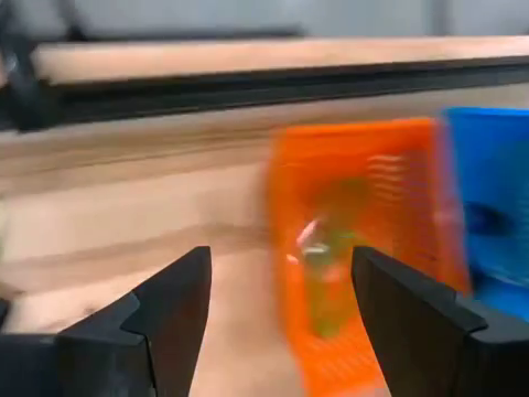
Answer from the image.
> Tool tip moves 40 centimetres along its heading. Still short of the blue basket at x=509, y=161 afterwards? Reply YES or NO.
NO
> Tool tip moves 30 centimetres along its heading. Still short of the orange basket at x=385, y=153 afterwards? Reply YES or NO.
NO
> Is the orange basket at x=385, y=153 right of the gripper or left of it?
right
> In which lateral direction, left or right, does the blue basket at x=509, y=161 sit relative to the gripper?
right
